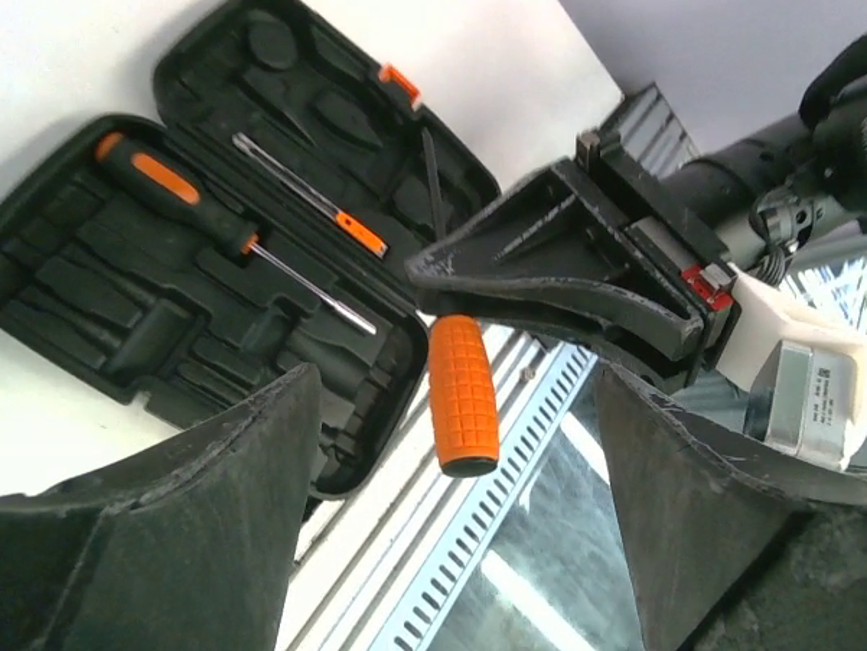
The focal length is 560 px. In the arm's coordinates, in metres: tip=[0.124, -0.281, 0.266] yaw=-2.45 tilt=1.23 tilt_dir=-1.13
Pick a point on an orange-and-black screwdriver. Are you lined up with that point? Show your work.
Orange-and-black screwdriver: pixel (173, 189)
Where the gripper would land if it went straight down: (232, 431)
Offset right in the image ≈ -0.055 m
Offset up in the image ≈ 0.136 m
Image right, in the arm's axes = (cos(yaw), sin(yaw)) = (cos(-2.45), sin(-2.45)) = (-0.770, -0.638)
Image up, in the arm's axes = (-sin(yaw), cos(yaw)) = (0.638, -0.770)
Move = offset right × image right + offset up × image up = -0.055 × (-0.770, -0.638) + 0.136 × (0.638, -0.770) = (0.129, -0.070) m
New position = tip + move = (0.124, -0.281) + (0.129, -0.070) = (0.253, -0.351) m
Length of the move = √(0.129² + (-0.070)²) = 0.147 m
Lined up (within 0.02 m)? 0.147 ≥ 0.02, so no
